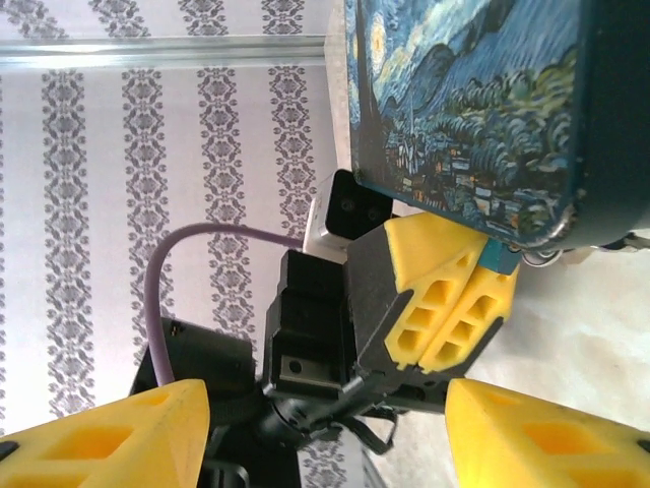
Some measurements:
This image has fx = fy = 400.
In this image, the depth of the box at (467,103) is roughly 93 mm.
The z-distance from the camera to the point at (516,337) is 212 mm.
The range from the camera to the point at (161,285) is 693 mm.
Relative to the point at (603,285), the point at (200,156) is further back by 577 mm.
Of the two, the point at (147,129) and the teal padlock at (498,256), the farther is the point at (147,129).
Straight-line distance, the point at (161,285) to the teal padlock at (498,256): 656 mm.
Along the camera's viewing axis, the point at (494,84) is 82 mm out.
